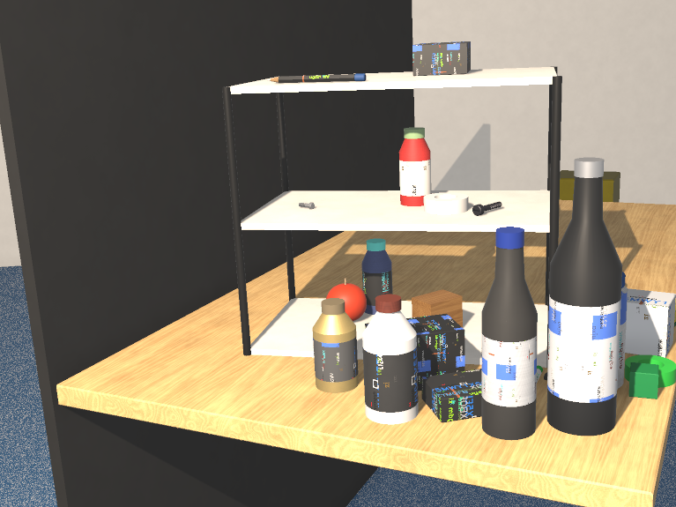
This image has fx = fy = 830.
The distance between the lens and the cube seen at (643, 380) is 99.5 cm.
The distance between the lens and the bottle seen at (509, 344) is 88.7 cm.
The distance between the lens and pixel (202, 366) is 116.5 cm.
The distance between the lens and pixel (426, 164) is 119.4 cm.
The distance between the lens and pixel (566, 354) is 90.3 cm.
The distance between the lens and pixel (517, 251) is 87.8 cm.
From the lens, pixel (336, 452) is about 95.1 cm away.
